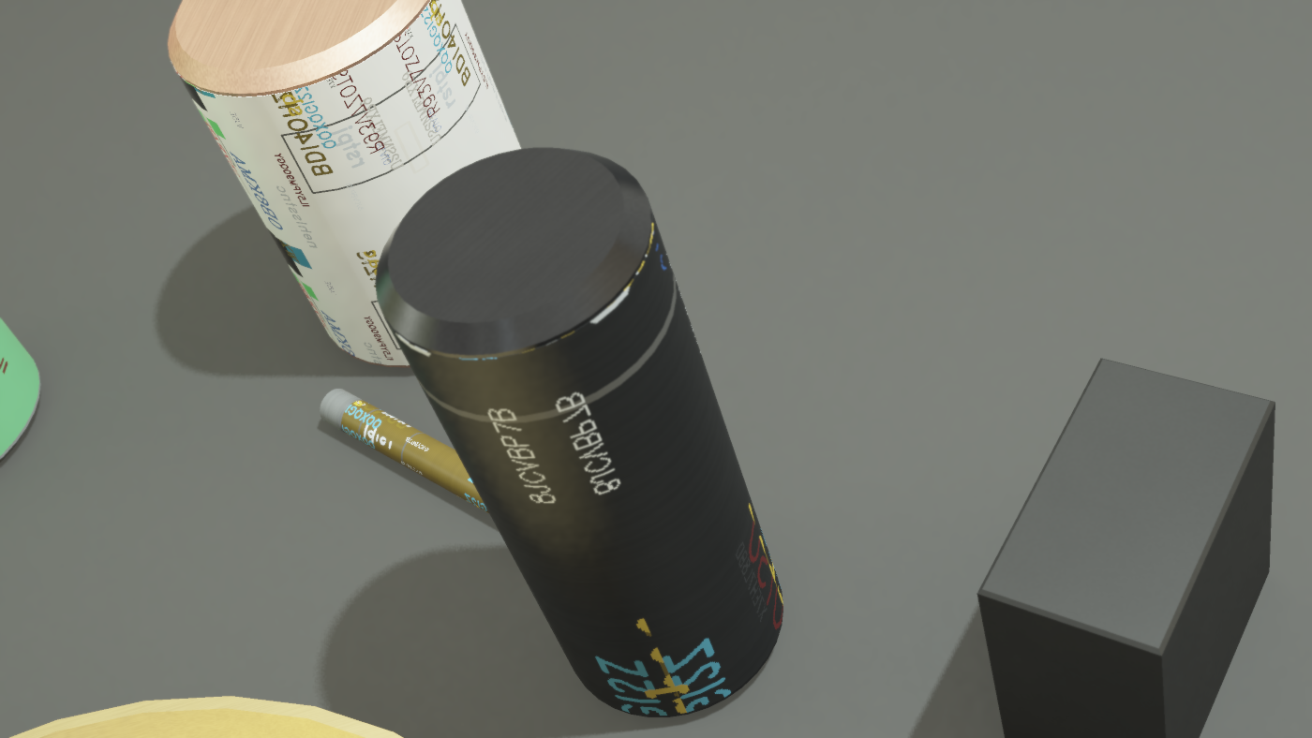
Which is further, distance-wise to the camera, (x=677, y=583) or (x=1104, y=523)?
(x=677, y=583)

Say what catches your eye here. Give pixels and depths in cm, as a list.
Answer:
- can (340, 129): 41.3 cm

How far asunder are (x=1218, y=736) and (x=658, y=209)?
229 mm

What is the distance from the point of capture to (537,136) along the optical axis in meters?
0.539

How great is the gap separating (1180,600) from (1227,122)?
207 mm

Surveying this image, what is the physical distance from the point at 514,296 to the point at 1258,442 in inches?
5.79

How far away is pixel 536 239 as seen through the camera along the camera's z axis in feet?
0.985

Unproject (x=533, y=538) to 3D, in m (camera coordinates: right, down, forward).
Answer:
(-0.024, 0.034, 0.334)

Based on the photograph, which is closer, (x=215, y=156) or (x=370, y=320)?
(x=370, y=320)

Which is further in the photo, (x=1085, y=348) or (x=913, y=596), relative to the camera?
(x=1085, y=348)

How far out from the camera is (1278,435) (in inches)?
15.52

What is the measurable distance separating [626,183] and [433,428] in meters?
0.175

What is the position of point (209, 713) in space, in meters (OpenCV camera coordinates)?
(-0.097, 0.075, 0.362)

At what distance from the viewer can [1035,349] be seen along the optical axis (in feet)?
1.410

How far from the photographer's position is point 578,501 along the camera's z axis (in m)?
0.320

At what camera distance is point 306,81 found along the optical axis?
40.1 cm

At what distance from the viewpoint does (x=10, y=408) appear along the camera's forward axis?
494mm

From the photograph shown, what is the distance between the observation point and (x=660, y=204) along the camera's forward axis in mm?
502
